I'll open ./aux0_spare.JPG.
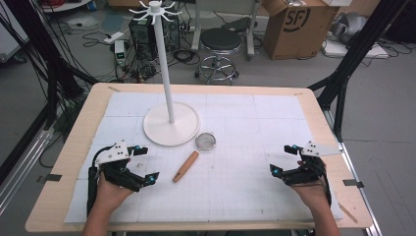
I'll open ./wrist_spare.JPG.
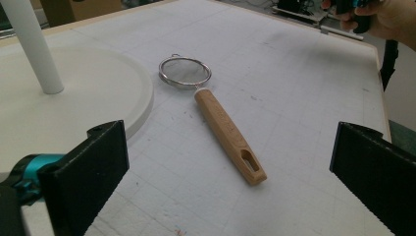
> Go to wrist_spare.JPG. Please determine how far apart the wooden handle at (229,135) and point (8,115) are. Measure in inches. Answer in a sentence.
As the crow flies, the wooden handle at (229,135) to point (8,115) is 8.1 inches.
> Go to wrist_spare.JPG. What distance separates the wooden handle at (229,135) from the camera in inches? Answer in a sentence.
The estimated depth of the wooden handle at (229,135) from the camera is 8.0 inches.
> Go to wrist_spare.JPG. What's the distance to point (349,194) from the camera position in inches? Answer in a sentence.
Looking through the camera, point (349,194) is about 7.4 inches away.
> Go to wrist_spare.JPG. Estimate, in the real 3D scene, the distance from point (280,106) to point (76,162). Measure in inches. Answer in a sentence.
The estimated distance from point (76,162) to point (280,106) is 10.0 inches.
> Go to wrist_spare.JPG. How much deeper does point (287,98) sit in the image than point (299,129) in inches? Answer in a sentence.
The front-to-back separation from point (299,129) back to point (287,98) is 1.8 inches.
